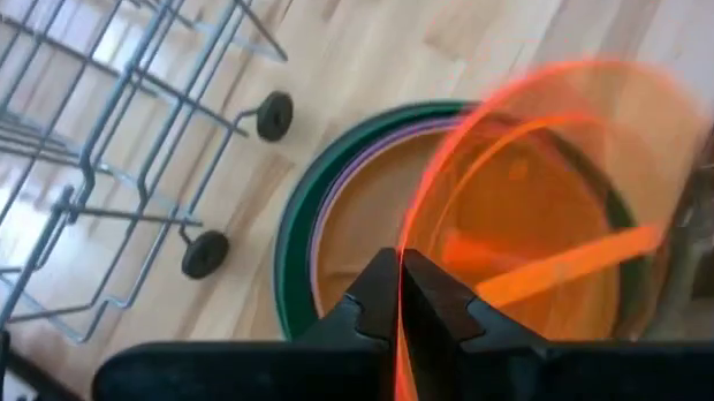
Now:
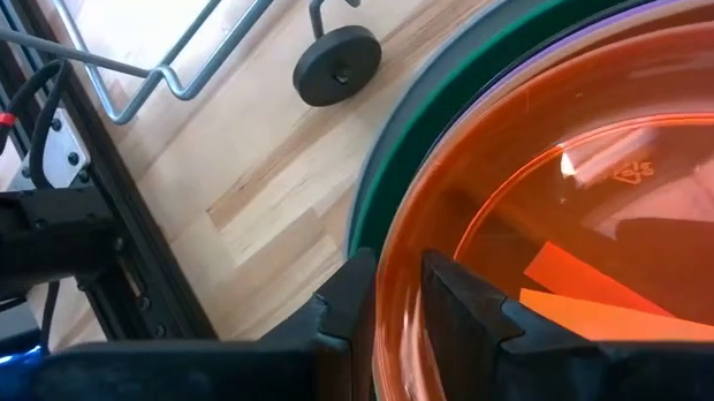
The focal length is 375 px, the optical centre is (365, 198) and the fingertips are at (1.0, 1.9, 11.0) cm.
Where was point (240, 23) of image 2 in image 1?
[150, 255]
